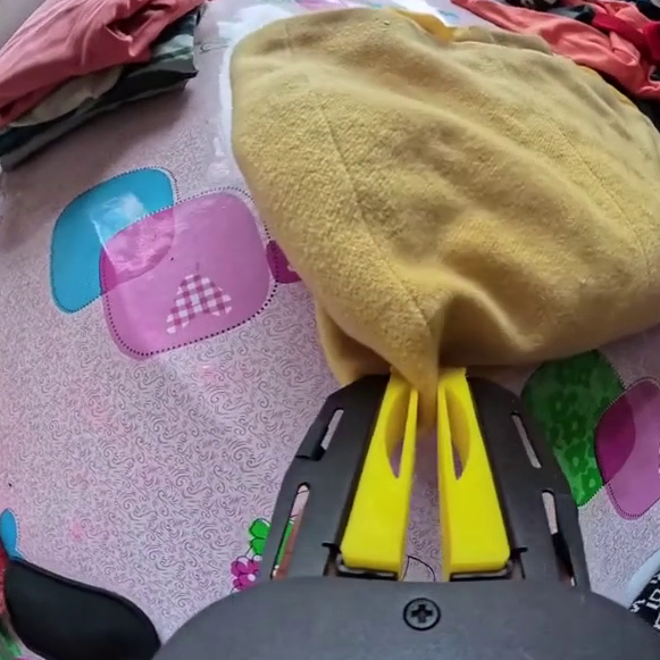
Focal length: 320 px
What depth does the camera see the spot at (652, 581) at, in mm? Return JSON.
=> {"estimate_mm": 132}
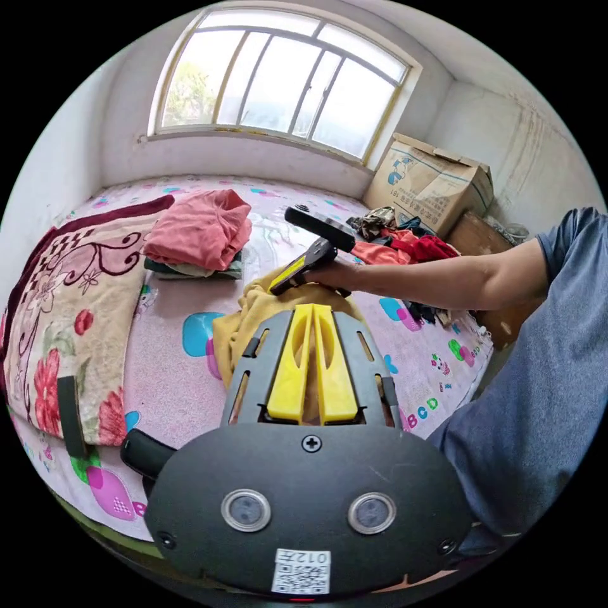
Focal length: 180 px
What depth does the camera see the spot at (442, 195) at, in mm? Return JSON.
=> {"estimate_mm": 1008}
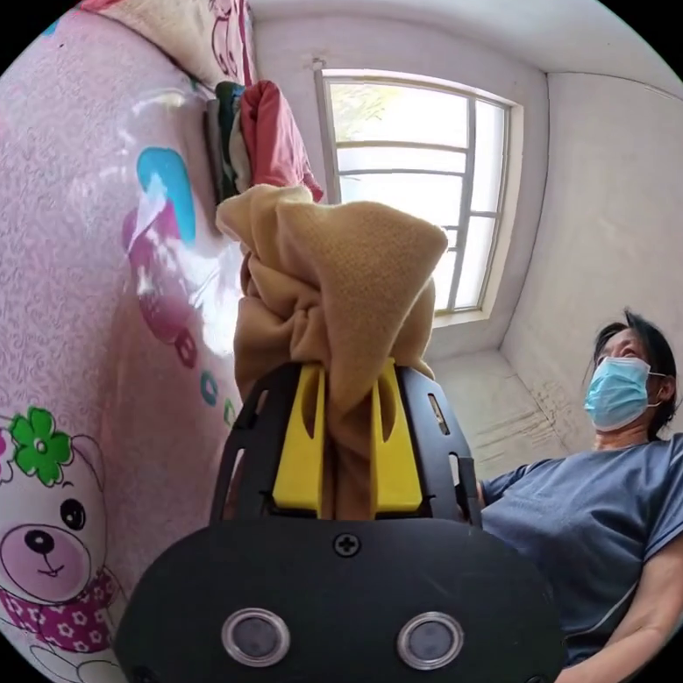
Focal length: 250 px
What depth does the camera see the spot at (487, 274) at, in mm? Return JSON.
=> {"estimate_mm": 2633}
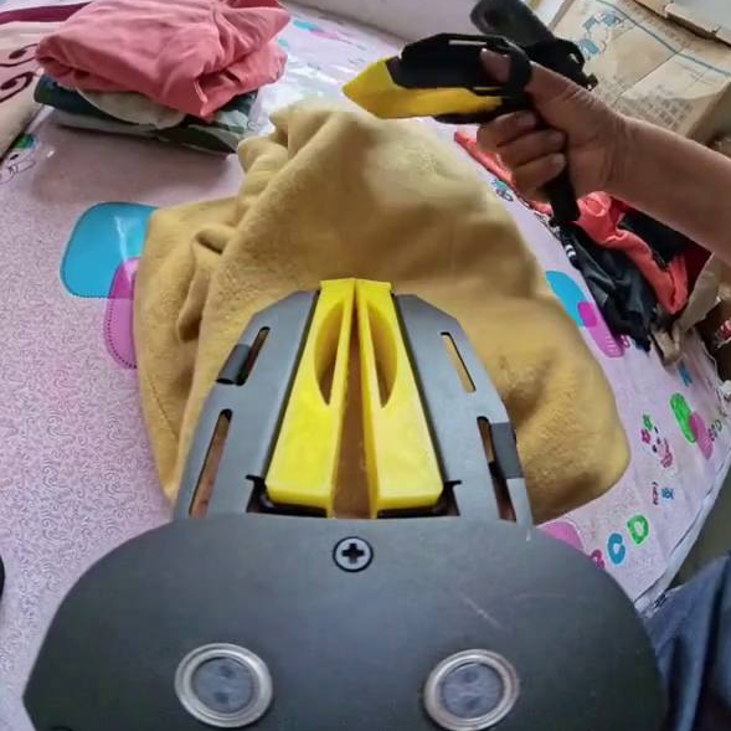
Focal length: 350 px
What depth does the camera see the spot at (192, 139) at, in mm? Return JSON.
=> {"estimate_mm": 328}
